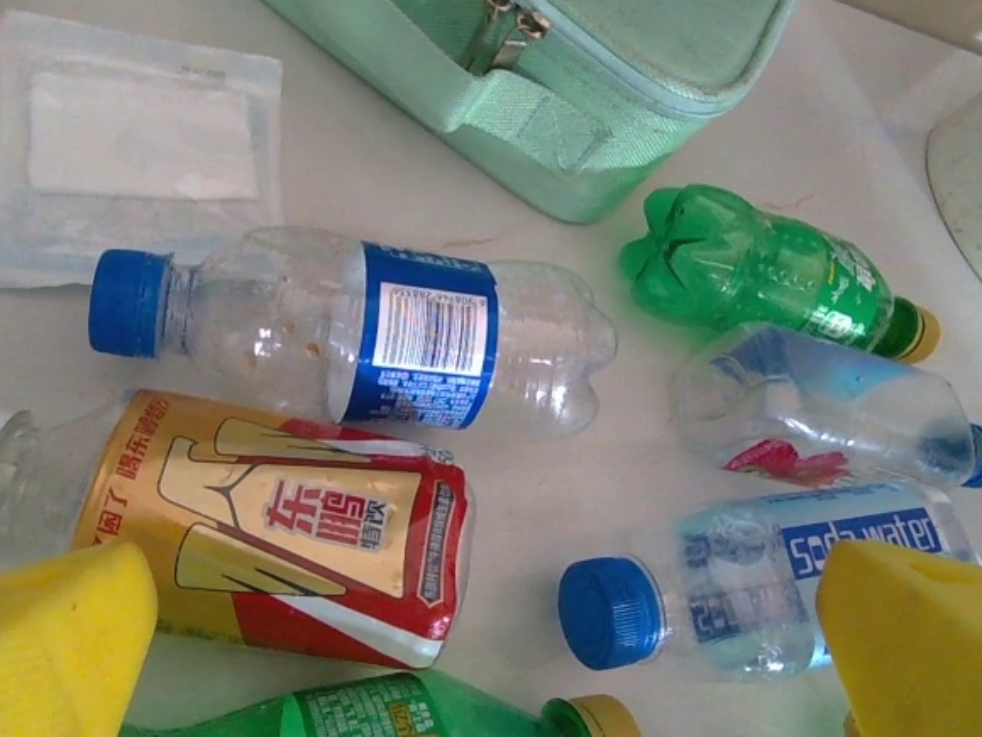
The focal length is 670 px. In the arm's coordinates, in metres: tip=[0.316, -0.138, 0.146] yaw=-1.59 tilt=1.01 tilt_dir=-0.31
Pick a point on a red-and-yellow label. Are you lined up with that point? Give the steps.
Red-and-yellow label: pixel (290, 534)
Where the gripper would land if lowered vertically: (349, 622)
Offset right in the image ~ -0.016 m
Offset up in the image ~ 0.018 m
Image right, in the arm's axes = (cos(yaw), sin(yaw)) = (cos(-1.59), sin(-1.59)) = (-0.019, -1.000)
Image up, in the arm's axes = (-sin(yaw), cos(yaw)) = (1.000, -0.019)
Move = offset right * image right + offset up * image up = -0.016 * (-0.019, -1.000) + 0.018 * (1.000, -0.019) = (0.018, 0.016) m
New position = tip + move = (0.316, -0.138) + (0.018, 0.016) = (0.334, -0.122) m
Distance to move = sqrt(0.018**2 + 0.016**2) = 0.024 m
Lined up (within 0.02 m)? 0.024 >= 0.02, so no
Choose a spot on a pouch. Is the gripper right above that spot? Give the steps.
Pouch: pixel (564, 55)
Where the gripper would land if lowered vertically: (349, 622)
Offset right in the image ~ 0.055 m
Offset up in the image ~ 0.187 m
Image right, in the arm's axes = (cos(yaw), sin(yaw)) = (cos(-1.59), sin(-1.59)) = (-0.019, -1.000)
Image up, in the arm's axes = (-sin(yaw), cos(yaw)) = (1.000, -0.019)
Move = offset right * image right + offset up * image up = 0.055 * (-0.019, -1.000) + 0.187 * (1.000, -0.019) = (0.186, -0.059) m
New position = tip + move = (0.316, -0.138) + (0.186, -0.059) = (0.502, -0.197) m
Distance to move = sqrt(0.186**2 + (-0.059)**2) = 0.195 m
Lined up (within 0.02 m)? 0.195 >= 0.02, so no
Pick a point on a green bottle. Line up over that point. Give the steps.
Green bottle: pixel (718, 263)
Where the gripper would land if lowered vertically: (349, 622)
Offset right in the image ~ 0.141 m
Offset up in the image ~ 0.138 m
Image right, in the arm's axes = (cos(yaw), sin(yaw)) = (cos(-1.59), sin(-1.59)) = (-0.019, -1.000)
Image up, in the arm's axes = (-sin(yaw), cos(yaw)) = (1.000, -0.019)
Move = offset right * image right + offset up * image up = 0.141 * (-0.019, -1.000) + 0.138 * (1.000, -0.019) = (0.135, -0.144) m
New position = tip + move = (0.316, -0.138) + (0.135, -0.144) = (0.451, -0.282) m
Distance to move = sqrt(0.135**2 + (-0.144)**2) = 0.197 m
Lined up before moving (within 0.02 m)? 0.197 >= 0.02, so no
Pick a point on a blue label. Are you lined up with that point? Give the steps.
Blue label: pixel (429, 346)
Where the gripper would land if lowered vertically: (349, 622)
Offset right in the image ~ 0.017 m
Offset up in the image ~ 0.073 m
Image right, in the arm's axes = (cos(yaw), sin(yaw)) = (cos(-1.59), sin(-1.59)) = (-0.019, -1.000)
Image up, in the arm's axes = (-sin(yaw), cos(yaw)) = (1.000, -0.019)
Move = offset right * image right + offset up * image up = 0.017 * (-0.019, -1.000) + 0.073 * (1.000, -0.019) = (0.073, -0.018) m
New position = tip + move = (0.316, -0.138) + (0.073, -0.018) = (0.389, -0.156) m
Distance to move = sqrt(0.073**2 + (-0.018)**2) = 0.075 m
Lined up (within 0.02 m)? 0.075 >= 0.02, so no
